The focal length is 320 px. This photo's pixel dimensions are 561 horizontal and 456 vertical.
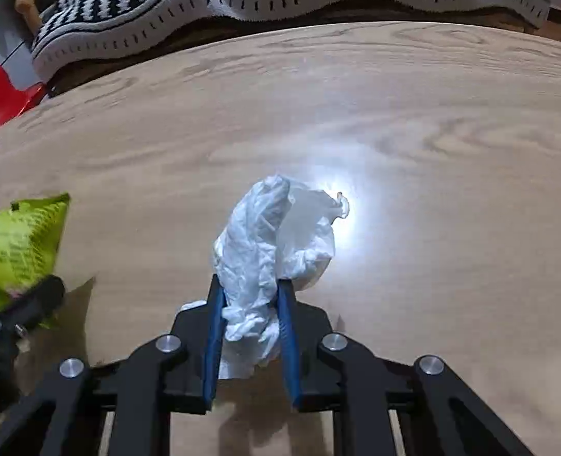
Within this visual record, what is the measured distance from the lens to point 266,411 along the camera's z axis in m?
0.142

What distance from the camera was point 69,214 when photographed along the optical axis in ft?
0.768

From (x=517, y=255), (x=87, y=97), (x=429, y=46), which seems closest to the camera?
(x=517, y=255)

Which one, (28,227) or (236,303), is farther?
(28,227)

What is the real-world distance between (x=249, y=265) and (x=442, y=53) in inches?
12.09

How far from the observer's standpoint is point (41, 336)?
178 mm

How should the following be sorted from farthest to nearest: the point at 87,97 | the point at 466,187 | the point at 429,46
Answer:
1. the point at 87,97
2. the point at 429,46
3. the point at 466,187

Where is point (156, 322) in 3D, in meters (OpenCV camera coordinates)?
(-0.073, 0.058, 0.175)

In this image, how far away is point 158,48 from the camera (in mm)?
699

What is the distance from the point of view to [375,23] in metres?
0.308

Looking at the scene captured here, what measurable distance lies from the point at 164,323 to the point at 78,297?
0.078m

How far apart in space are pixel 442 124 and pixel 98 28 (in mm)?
867

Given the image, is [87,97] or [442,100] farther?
[87,97]

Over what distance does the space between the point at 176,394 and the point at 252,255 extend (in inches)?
2.11

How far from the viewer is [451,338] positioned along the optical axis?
145 millimetres

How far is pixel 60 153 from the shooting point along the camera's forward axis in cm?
28.6

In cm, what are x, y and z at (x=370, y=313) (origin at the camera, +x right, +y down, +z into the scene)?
(4.8, 4.5, 16.0)

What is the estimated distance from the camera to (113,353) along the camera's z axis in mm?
168

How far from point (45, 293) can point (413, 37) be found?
39.4 cm

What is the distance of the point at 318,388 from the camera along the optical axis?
0.070 meters

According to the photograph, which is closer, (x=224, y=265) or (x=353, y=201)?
(x=224, y=265)

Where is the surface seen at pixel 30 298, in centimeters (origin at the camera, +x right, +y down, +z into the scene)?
(-11.6, 3.6, 11.2)

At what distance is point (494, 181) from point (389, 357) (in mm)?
139
